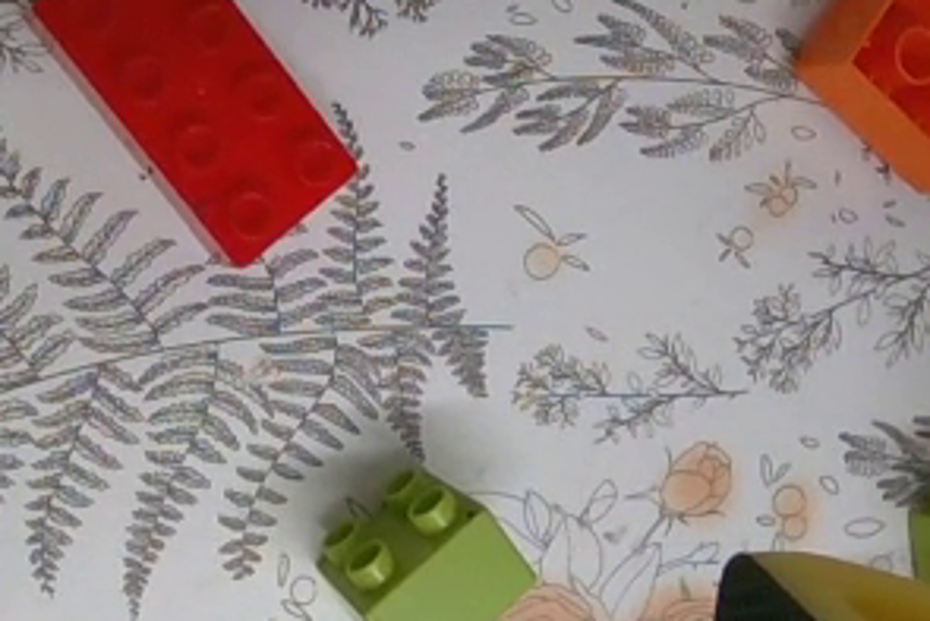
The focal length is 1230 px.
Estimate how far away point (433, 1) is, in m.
0.268
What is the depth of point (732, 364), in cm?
28.7
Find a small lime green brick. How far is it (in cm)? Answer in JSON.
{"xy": [427, 575], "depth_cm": 23.0}
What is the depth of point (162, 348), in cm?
24.9
